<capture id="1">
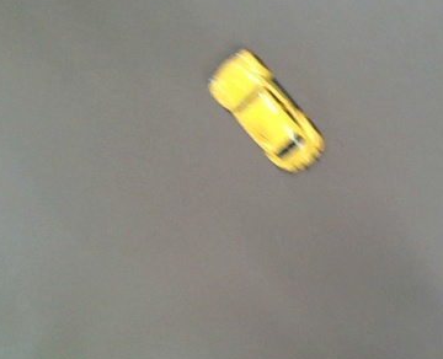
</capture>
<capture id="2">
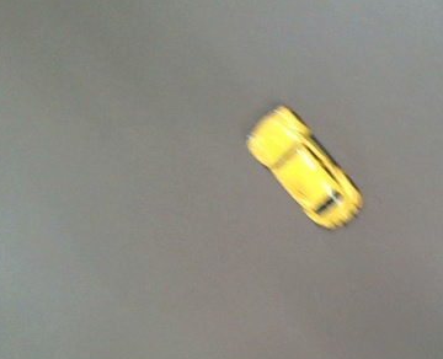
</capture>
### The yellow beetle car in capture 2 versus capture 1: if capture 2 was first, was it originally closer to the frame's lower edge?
Yes.

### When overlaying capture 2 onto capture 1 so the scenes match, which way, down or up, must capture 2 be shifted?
Up.

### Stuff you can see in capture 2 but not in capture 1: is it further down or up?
Up.

